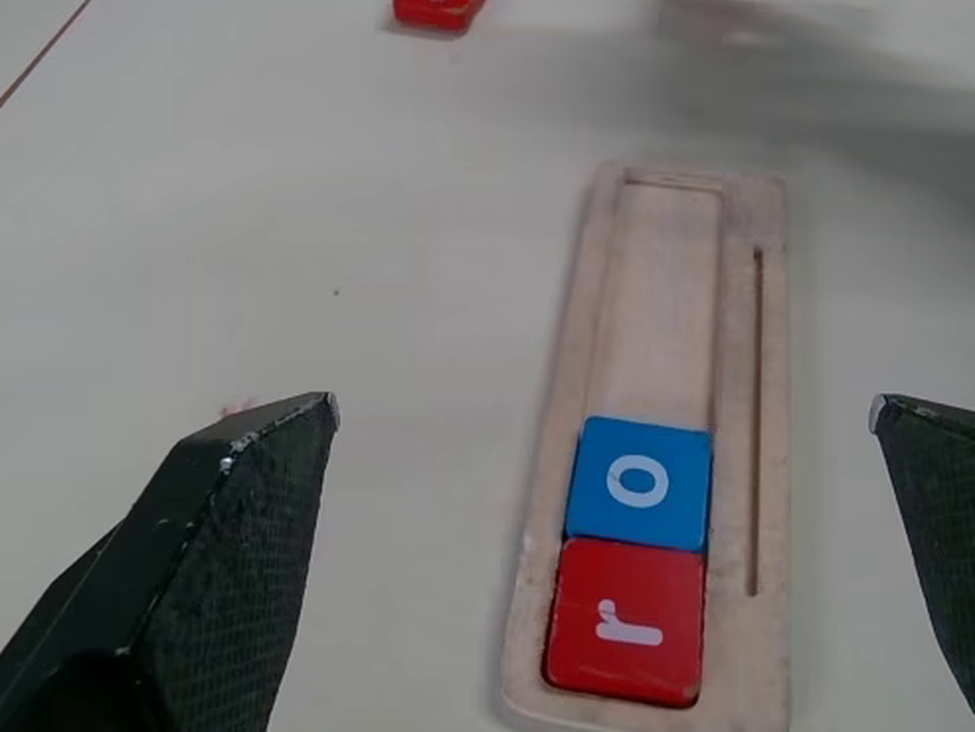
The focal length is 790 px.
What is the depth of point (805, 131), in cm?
25.8
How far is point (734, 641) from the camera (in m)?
0.16
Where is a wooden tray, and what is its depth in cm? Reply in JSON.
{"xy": [675, 319], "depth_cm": 20.9}
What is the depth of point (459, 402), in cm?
19.8
